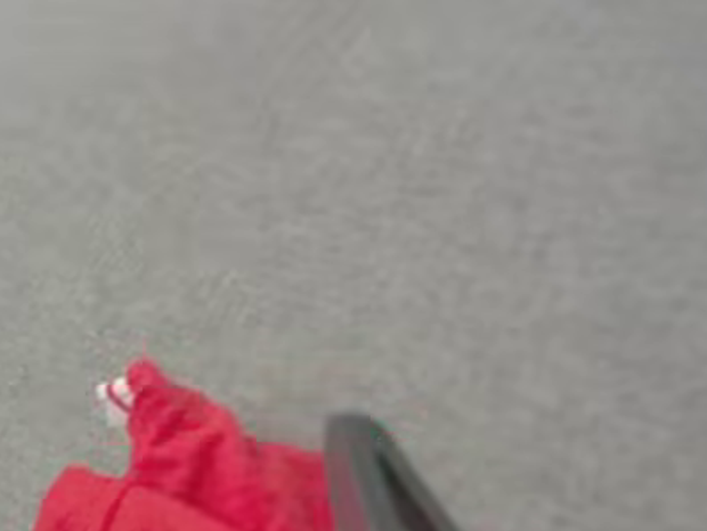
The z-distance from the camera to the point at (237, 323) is 25 cm.
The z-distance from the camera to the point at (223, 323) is 25 cm.
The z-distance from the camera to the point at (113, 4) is 38 cm.
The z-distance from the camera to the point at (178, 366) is 24 cm.
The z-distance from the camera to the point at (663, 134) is 26 cm.
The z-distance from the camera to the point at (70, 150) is 32 cm.
